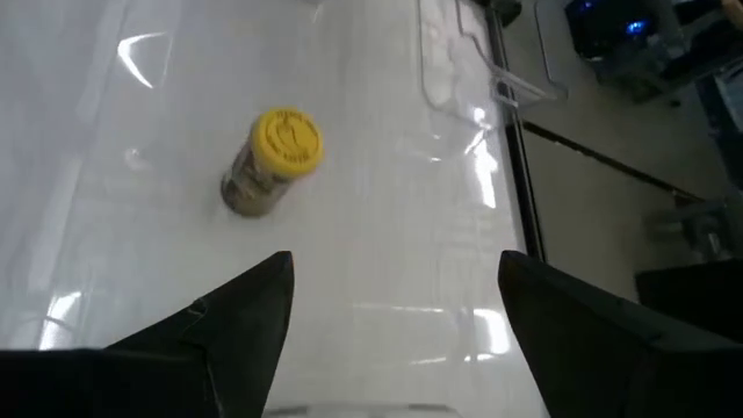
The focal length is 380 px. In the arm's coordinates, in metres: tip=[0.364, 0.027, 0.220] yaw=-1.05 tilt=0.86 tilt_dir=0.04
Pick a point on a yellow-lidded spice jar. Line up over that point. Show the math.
Yellow-lidded spice jar: at (280, 157)
Going straight down, the gripper lands at: (242, 327)
Offset right in the image ~ -0.010 m, after correcting for the viewing angle (in raw pixels, the point is right of the landing spot)
Offset up in the image ~ 0.096 m
Image right, in the arm's axes = (cos(yaw), sin(yaw)) = (cos(-1.05), sin(-1.05)) = (0.498, -0.867)
Image up, in the arm's axes = (-sin(yaw), cos(yaw)) = (0.867, 0.498)
Move = offset right * image right + offset up * image up = -0.010 * (0.498, -0.867) + 0.096 * (0.867, 0.498) = (0.078, 0.056) m
New position = tip + move = (0.364, 0.027) + (0.078, 0.056) = (0.442, 0.083) m
Distance to move = sqrt(0.078**2 + 0.056**2) = 0.096 m
Lined up before the move (within 0.02 m)? 0.096 >= 0.02, so no
